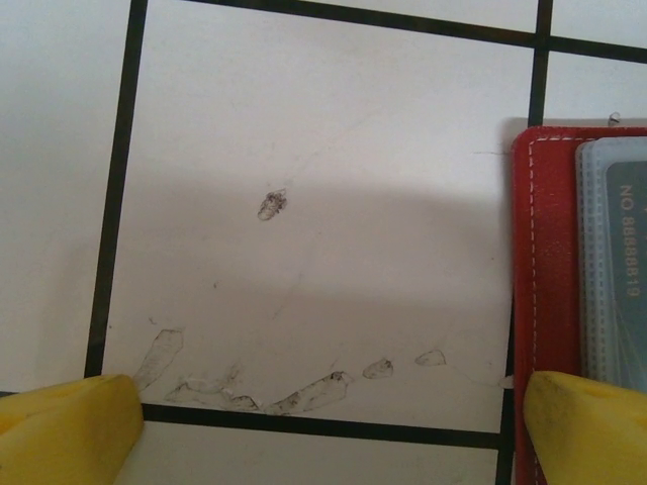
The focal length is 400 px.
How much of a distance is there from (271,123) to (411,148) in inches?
1.36

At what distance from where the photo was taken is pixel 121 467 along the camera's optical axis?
0.090 meters

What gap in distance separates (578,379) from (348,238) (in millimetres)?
59

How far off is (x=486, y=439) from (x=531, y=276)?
4.1 centimetres

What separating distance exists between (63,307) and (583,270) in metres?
0.121

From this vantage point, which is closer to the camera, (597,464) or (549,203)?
(597,464)

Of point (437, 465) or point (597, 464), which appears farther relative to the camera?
point (437, 465)

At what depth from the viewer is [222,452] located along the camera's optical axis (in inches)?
3.67

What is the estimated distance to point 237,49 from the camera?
96 mm

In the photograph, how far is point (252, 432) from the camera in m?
0.094

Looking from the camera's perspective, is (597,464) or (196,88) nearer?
(597,464)

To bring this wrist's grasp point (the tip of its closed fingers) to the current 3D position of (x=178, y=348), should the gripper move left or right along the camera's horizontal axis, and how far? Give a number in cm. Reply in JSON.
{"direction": "left", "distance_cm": 3.5}

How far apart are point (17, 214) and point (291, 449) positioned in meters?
0.084

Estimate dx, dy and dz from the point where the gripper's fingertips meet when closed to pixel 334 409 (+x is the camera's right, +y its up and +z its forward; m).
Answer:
(0.002, -0.005, 0.001)

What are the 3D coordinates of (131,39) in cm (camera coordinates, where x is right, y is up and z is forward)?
(-4.5, 4.9, 9.5)

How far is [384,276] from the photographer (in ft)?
0.316

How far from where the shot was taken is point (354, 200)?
3.80 inches

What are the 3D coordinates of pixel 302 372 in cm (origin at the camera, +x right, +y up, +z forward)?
(-0.4, -3.0, 9.5)

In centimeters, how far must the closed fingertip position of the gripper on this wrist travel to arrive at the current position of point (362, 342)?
1.4

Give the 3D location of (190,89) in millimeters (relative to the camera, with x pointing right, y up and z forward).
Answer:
(-31, 37, 95)

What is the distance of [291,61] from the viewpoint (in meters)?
0.097

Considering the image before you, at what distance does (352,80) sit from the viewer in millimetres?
97

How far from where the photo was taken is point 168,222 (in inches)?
3.70

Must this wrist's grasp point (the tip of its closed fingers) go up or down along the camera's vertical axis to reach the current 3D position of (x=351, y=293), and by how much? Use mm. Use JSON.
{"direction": "up", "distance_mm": 23}

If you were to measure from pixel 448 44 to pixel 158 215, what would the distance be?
0.270 ft
